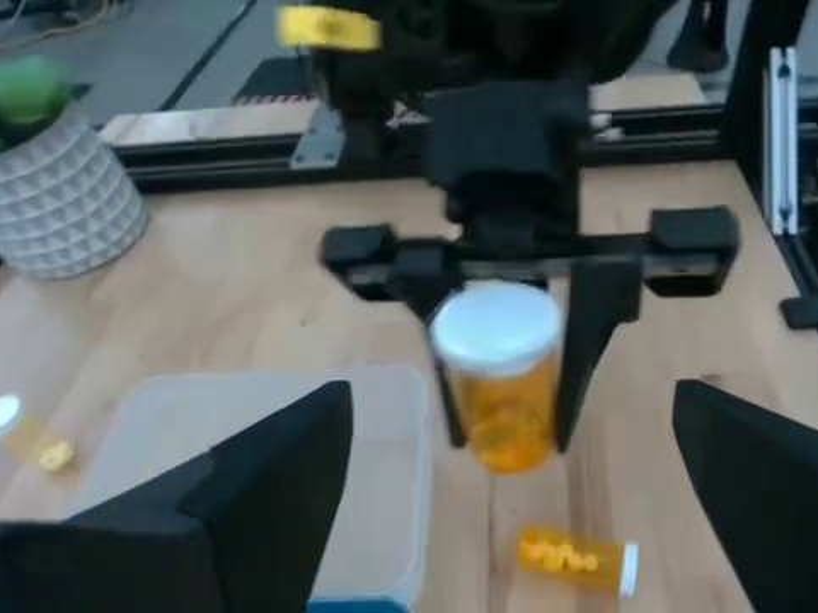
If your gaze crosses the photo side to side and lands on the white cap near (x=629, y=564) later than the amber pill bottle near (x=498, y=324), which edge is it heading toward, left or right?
Right.

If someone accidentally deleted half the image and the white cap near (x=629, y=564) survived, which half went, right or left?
Left.

